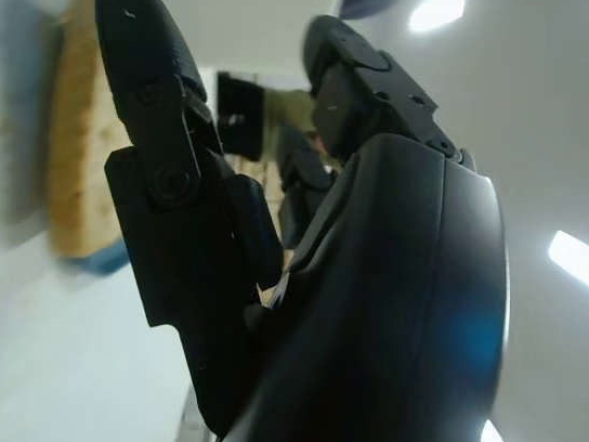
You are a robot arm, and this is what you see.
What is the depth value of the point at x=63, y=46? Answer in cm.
16.3 cm

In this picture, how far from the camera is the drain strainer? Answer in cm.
not in the image

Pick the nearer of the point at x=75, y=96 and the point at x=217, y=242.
the point at x=217, y=242

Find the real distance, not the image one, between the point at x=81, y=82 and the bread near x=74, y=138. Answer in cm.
2.7 cm

